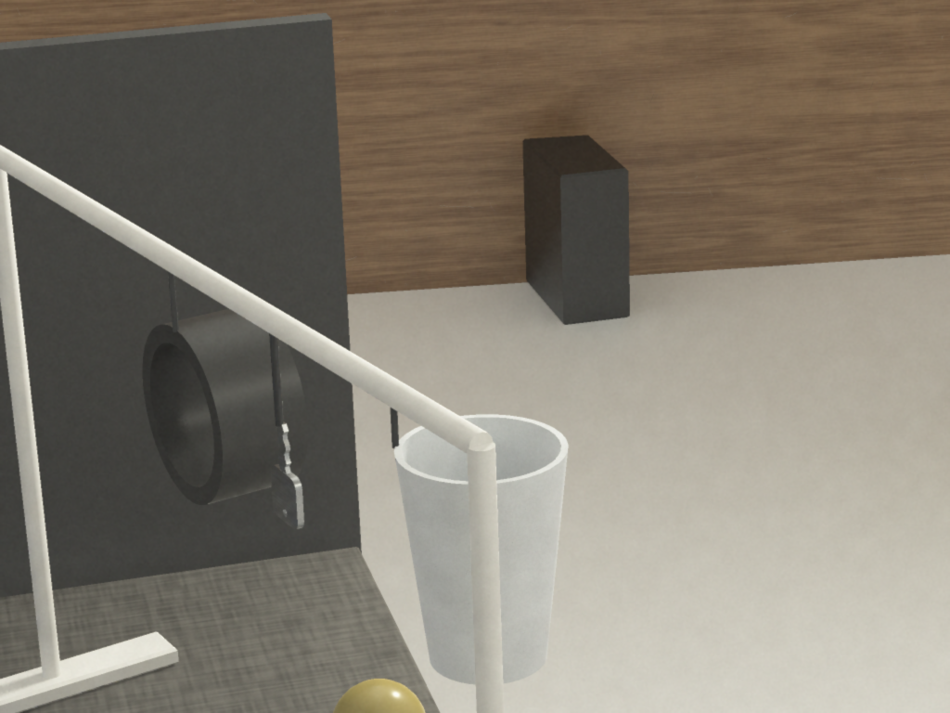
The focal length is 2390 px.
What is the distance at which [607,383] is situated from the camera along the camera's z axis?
373.8 centimetres

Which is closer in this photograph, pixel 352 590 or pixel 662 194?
pixel 352 590

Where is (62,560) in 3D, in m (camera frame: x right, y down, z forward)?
(-0.290, 0.143, 1.680)

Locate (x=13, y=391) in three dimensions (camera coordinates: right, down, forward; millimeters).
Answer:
(-276, 21, 1425)

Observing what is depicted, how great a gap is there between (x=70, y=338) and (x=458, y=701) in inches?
51.10

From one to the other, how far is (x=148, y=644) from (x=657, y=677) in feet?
4.636

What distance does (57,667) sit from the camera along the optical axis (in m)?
1.494

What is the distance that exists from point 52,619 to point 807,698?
1.494 meters

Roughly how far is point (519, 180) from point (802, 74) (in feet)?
1.709

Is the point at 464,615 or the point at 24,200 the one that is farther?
the point at 24,200

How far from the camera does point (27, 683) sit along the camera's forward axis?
148.9 cm

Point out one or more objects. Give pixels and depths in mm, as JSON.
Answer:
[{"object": "cup", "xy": [518, 539], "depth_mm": 1000}, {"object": "key", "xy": [287, 486], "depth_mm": 1128}]

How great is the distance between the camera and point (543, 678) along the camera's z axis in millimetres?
2871

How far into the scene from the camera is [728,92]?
13.462ft

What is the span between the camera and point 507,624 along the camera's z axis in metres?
1.017

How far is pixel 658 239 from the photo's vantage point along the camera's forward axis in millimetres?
4187

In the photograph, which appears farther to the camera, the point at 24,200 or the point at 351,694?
the point at 24,200

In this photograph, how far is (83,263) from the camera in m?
1.608
